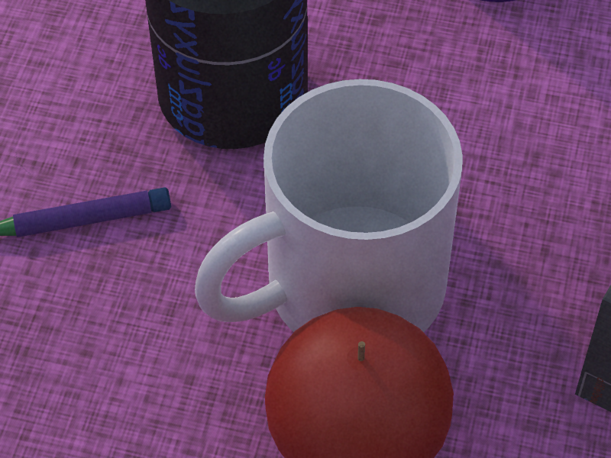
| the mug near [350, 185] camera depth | 679 mm |
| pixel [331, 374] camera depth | 578 mm |
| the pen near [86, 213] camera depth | 685 mm |
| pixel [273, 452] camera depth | 632 mm |
